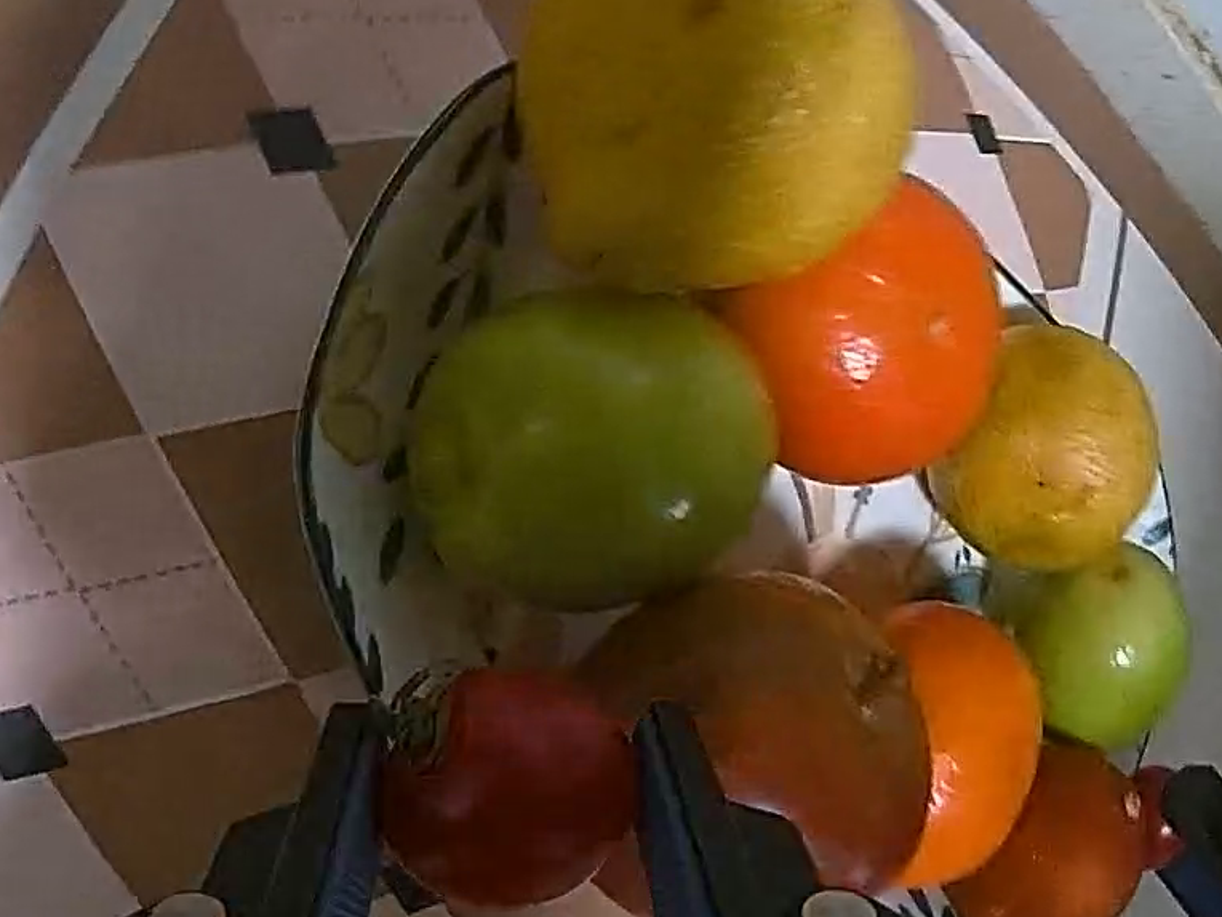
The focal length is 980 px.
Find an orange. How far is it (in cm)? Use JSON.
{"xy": [874, 346], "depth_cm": 16.3}
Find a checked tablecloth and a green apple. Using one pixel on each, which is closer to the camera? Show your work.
Checked tablecloth: at (114, 410), depth ≈ 16.1 cm
Green apple: at (594, 450), depth ≈ 13.8 cm
Comparison: 13.8 < 16.1
Closer: green apple
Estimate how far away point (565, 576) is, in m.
0.147
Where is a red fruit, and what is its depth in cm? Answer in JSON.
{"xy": [506, 796], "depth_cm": 10.2}
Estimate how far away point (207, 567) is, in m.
0.169
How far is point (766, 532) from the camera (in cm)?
21.2
